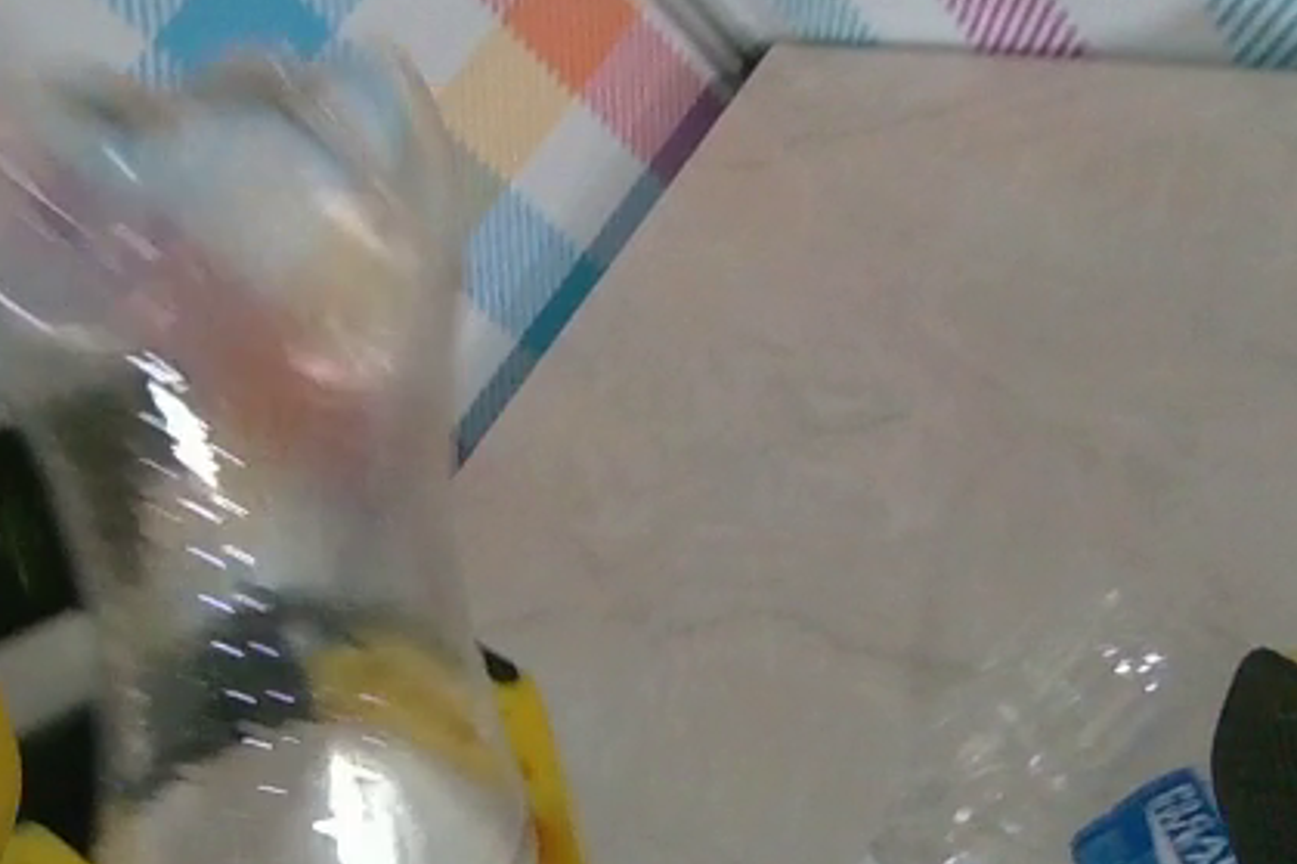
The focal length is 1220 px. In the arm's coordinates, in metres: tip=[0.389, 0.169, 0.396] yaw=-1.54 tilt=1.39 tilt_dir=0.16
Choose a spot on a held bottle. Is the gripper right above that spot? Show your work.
Held bottle: at (255, 540)
Spot straight below the gripper: below the image
Offset right in the image ≈ -0.071 m
Offset up in the image ≈ 0.058 m
Image right, in the arm's axes = (cos(yaw), sin(yaw)) = (cos(-1.54), sin(-1.54)) = (0.031, -1.000)
Image up, in the arm's axes = (-sin(yaw), cos(yaw)) = (1.000, 0.031)
Move = offset right × image right + offset up × image up = -0.071 × (0.031, -1.000) + 0.058 × (1.000, 0.031) = (0.056, 0.073) m
Goal = tip + move = (0.389, 0.169) + (0.056, 0.073) = (0.445, 0.242) m
Distance to move = √(0.056² + 0.073²) = 0.092 m
Lined up (within 0.02 m)? 0.092 ≥ 0.02, so no
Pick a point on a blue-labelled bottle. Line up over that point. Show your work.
Blue-labelled bottle: at (1137, 834)
Spot straight below the gripper: below the image
Offset right in the image ≈ -0.044 m
Offset up in the image ≈ 0.125 m
Image right, in the arm's axes = (cos(yaw), sin(yaw)) = (cos(-1.54), sin(-1.54)) = (0.031, -1.000)
Image up, in the arm's axes = (-sin(yaw), cos(yaw)) = (1.000, 0.031)
Move = offset right × image right + offset up × image up = -0.044 × (0.031, -1.000) + 0.125 × (1.000, 0.031) = (0.124, 0.048) m
Goal = tip + move = (0.389, 0.169) + (0.124, 0.048) = (0.513, 0.217) m
Distance to move = √(0.124² + 0.048²) = 0.133 m
Already lined up (within 0.02 m)? 0.133 ≥ 0.02, so no
